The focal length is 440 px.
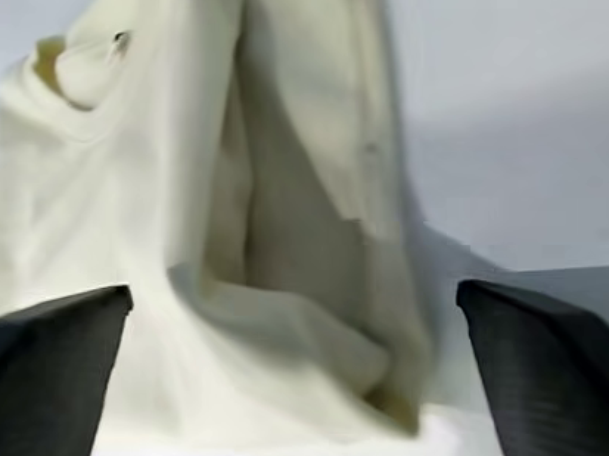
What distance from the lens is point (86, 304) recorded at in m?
0.09

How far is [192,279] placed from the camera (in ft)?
0.37

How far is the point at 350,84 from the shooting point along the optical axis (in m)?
0.12

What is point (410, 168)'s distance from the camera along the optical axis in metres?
0.12

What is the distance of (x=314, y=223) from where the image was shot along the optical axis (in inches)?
4.83

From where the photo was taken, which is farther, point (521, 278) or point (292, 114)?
point (292, 114)

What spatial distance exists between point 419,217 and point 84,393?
0.08 m

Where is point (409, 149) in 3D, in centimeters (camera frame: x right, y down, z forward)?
(2.8, -2.1, 12.3)

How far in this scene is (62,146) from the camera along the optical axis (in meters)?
0.25

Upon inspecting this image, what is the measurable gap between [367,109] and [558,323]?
0.279 feet

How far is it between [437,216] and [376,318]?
1.21 inches

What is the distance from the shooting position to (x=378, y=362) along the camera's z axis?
95 millimetres

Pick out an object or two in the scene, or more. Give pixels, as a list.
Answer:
- T-shirt (270, 285)

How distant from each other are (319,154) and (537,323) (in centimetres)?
7.7

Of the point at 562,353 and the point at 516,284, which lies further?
the point at 516,284

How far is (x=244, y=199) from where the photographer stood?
139 millimetres

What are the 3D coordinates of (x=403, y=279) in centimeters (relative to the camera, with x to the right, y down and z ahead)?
(2.5, 1.3, 11.1)

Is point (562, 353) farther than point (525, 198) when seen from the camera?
No
